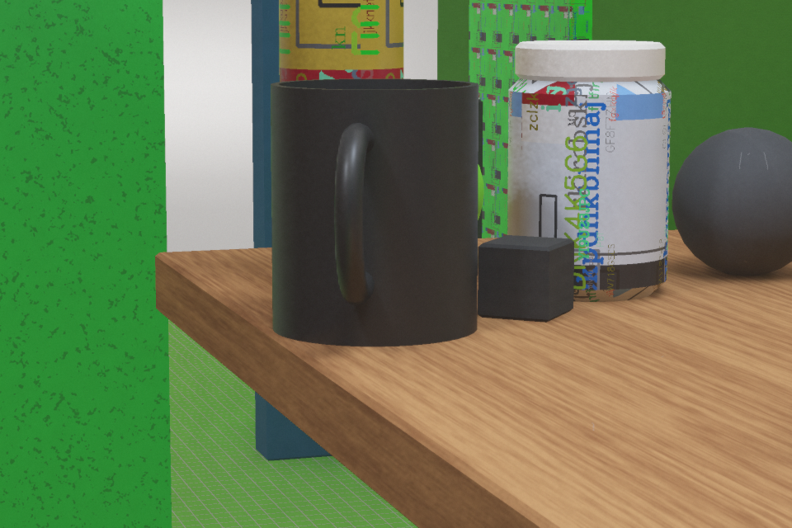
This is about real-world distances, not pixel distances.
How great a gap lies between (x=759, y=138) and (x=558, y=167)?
0.365ft

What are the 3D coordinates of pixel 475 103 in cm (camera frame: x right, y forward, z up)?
(3.0, 72.5, 6.0)

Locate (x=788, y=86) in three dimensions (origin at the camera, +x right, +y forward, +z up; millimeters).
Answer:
(889, 4407, 403)

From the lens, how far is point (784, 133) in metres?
4.432

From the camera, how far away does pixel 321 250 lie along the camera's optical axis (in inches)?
27.96

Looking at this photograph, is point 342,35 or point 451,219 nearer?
point 451,219

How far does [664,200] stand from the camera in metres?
0.815

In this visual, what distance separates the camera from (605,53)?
79.0 centimetres

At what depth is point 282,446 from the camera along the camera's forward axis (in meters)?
3.298

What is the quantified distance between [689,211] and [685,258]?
0.078 metres

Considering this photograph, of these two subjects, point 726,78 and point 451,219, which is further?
point 726,78

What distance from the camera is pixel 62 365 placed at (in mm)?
2312

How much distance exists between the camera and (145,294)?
2331 mm

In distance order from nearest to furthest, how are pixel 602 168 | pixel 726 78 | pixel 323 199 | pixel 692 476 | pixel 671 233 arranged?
pixel 692 476, pixel 323 199, pixel 602 168, pixel 671 233, pixel 726 78

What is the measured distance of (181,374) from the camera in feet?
13.152

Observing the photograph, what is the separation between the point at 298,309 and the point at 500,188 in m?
2.756

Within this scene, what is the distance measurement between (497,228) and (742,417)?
289.5cm

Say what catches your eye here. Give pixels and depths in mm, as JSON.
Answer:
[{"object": "mug", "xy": [379, 210], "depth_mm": 703}, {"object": "ball", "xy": [737, 201], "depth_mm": 843}]
